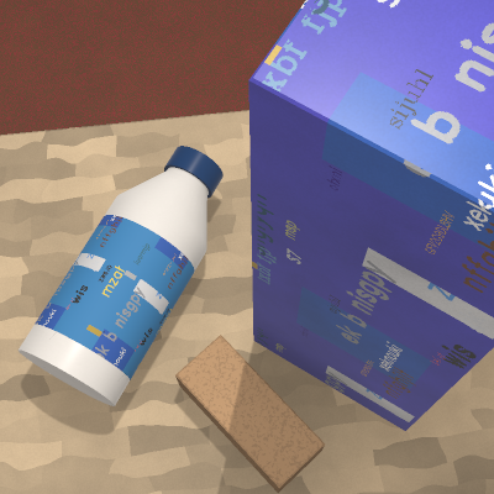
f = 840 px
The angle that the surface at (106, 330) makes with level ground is 26 deg.
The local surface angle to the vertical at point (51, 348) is 77 deg.
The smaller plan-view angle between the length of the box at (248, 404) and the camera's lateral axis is 47 deg.
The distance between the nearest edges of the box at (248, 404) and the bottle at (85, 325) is 2.0 centimetres.
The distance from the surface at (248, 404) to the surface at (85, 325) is 9.0 centimetres.
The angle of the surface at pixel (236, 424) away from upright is 90 deg.
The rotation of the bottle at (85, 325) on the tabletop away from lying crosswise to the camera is 62 deg.
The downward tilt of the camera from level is 68 deg.
